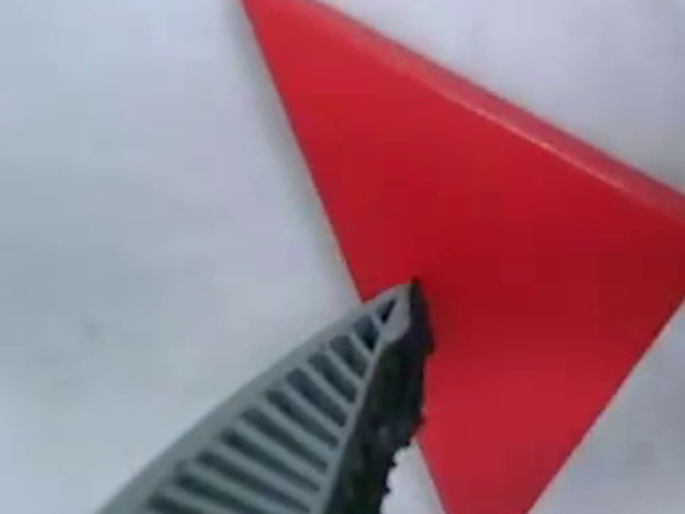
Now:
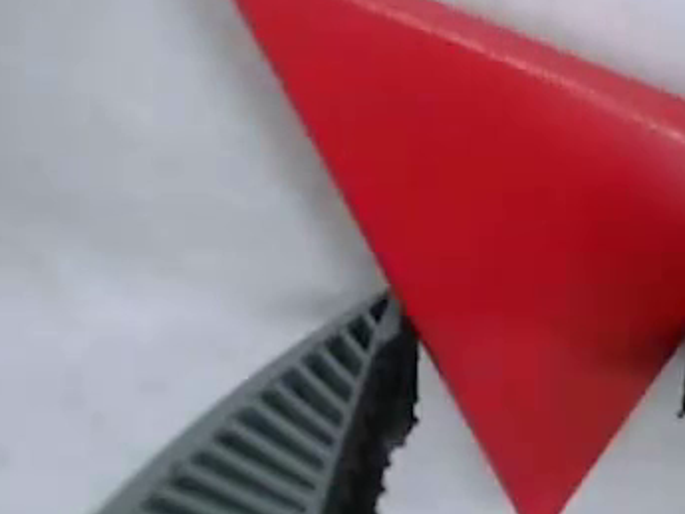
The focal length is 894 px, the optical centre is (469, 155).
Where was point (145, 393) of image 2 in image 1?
hidden
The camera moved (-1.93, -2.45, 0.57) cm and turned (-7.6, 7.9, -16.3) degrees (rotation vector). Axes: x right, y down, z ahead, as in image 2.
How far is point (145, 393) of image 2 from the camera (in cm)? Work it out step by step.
Same point in image 1: hidden, so can't triangulate
Depth by eye ≈ 13.3 cm
